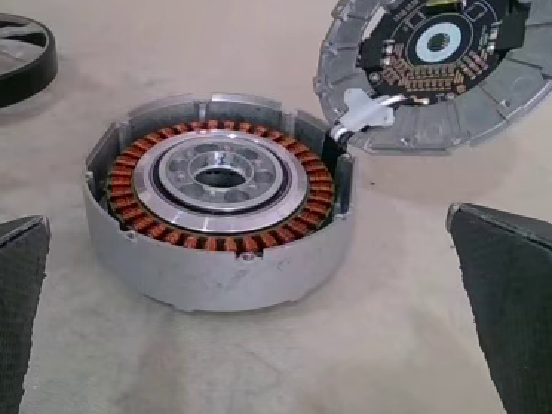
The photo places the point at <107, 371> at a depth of 15.3 centimeters.
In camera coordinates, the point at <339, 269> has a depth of 19.2 centimeters.
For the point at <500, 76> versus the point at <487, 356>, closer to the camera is the point at <487, 356>.
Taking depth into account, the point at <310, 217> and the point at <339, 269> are 2.3 centimeters apart.
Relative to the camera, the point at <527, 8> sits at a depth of 17.0 centimeters.
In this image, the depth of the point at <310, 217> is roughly 17.9 centimeters.
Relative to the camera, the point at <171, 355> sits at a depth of 16.0 centimeters.
